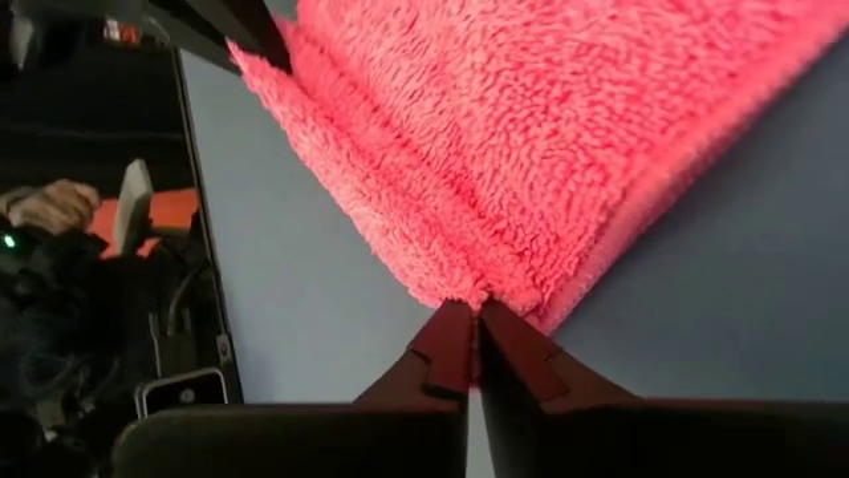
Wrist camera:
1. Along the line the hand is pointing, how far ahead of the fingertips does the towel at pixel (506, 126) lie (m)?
roughly 0.027 m
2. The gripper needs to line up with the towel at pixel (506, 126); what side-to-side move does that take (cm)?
1.2 cm to the right
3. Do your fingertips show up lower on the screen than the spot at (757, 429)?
no
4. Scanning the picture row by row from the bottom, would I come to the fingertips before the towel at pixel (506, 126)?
yes
